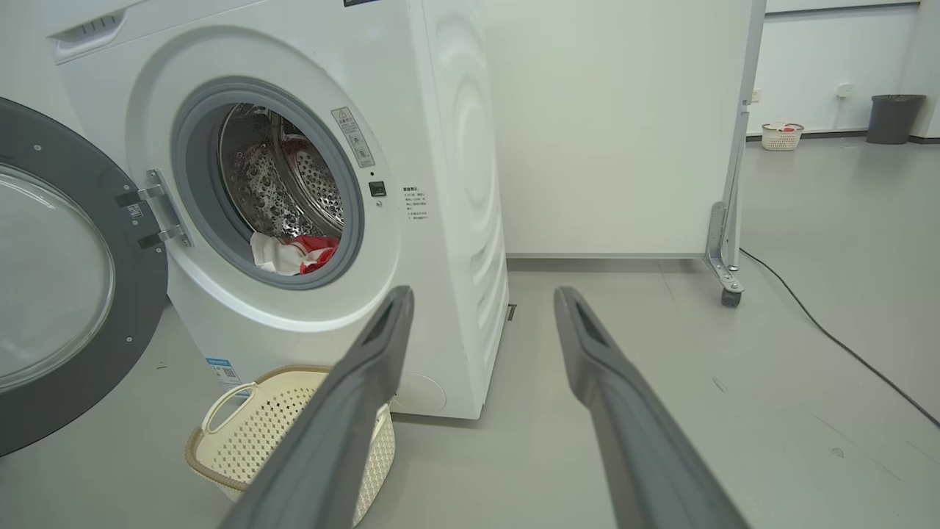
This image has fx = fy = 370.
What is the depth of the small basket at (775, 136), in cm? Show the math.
Actual size: about 25.6 cm
Endpoints: (761, 136), (800, 136)
Size in the image = 800 - 761 = 39 px
Distance = focal length * actual size / size in the image = 370 * 25.6 / 39 = 242.9 cm
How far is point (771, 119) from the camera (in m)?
2.549
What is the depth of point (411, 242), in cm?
52.6
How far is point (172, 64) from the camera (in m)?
0.483
